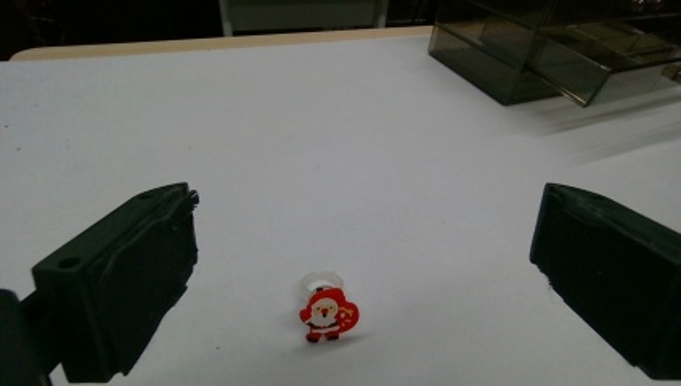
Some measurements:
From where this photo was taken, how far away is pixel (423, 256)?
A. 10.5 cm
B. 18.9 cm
B. 18.9 cm
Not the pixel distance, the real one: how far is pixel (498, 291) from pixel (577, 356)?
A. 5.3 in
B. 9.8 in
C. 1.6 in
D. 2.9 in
C. 1.6 in
